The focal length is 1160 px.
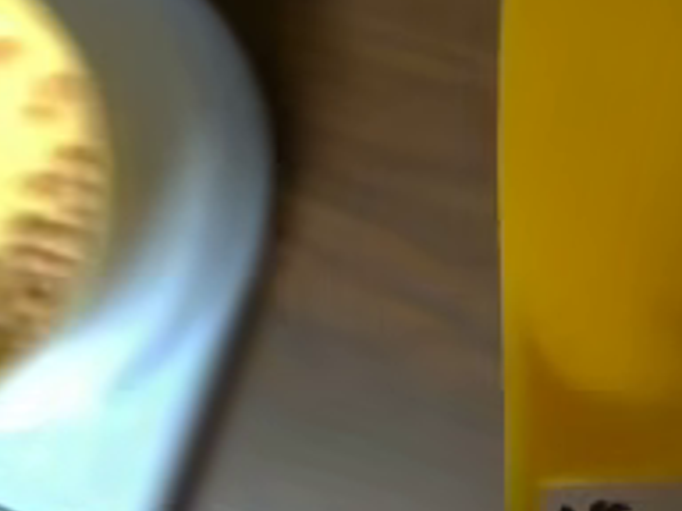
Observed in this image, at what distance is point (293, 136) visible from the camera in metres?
0.34

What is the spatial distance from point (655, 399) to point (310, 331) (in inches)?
9.48

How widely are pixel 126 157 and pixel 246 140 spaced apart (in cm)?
3.5

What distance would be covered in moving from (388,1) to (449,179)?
0.179 feet

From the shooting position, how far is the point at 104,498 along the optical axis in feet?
1.07

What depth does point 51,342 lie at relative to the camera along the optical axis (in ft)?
0.89

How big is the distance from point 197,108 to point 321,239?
0.06 meters

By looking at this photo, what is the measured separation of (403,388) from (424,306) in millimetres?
24

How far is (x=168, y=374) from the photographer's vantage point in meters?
0.32

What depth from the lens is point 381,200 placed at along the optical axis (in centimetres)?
33.2

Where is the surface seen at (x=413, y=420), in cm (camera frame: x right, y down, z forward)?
(2.2, 4.7, 32.9)

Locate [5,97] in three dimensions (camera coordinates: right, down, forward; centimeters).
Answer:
(-8.4, -4.1, 30.8)

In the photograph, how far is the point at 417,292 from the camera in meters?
0.33

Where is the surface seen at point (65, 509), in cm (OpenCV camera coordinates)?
(-7.4, 7.0, 33.1)

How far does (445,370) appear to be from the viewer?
32.7 cm

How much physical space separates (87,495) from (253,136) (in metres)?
0.11

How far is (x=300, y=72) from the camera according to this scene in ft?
1.11

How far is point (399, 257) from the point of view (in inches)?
13.02
